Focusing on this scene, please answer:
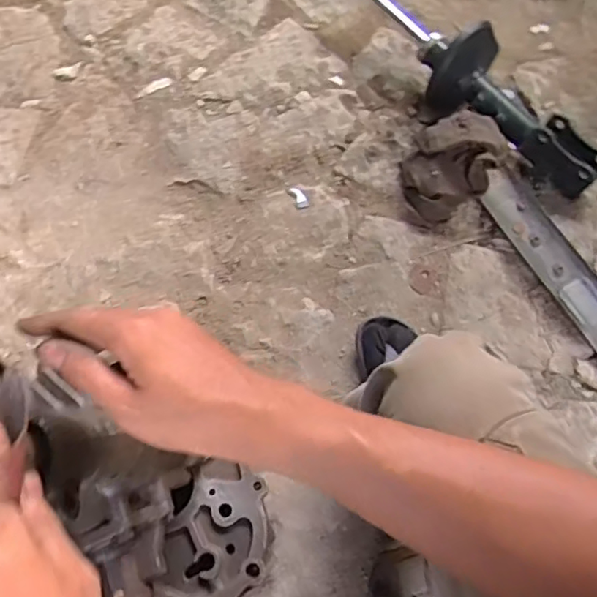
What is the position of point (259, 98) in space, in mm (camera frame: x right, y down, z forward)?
(-73, -372, 1068)

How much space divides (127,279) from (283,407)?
0.690m

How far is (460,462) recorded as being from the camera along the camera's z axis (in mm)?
312

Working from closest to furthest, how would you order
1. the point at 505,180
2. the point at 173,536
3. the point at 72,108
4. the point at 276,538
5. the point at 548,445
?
the point at 548,445, the point at 173,536, the point at 276,538, the point at 505,180, the point at 72,108

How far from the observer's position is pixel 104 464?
0.422 metres

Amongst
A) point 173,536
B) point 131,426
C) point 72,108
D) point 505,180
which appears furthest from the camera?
point 72,108

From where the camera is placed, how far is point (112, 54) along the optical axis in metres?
1.116

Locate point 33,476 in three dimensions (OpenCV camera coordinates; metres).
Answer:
(-0.135, 0.091, 0.295)

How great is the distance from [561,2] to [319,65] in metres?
0.495

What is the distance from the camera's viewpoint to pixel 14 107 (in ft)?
3.515

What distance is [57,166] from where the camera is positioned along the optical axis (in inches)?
40.51

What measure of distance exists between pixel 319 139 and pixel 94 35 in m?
0.518

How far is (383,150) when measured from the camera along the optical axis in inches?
40.19

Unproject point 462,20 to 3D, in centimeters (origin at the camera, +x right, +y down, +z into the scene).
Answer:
(32.7, -55.9, 116.8)

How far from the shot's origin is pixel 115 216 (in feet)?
3.243

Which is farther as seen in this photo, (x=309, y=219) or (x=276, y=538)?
(x=309, y=219)

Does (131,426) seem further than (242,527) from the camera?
No

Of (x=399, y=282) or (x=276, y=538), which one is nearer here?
(x=276, y=538)

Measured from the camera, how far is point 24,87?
108.9 centimetres

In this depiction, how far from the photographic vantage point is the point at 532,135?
3.156 ft

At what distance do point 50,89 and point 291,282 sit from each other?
2.012ft

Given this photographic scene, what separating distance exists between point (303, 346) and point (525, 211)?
428mm

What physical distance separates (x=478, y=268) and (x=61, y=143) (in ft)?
2.521
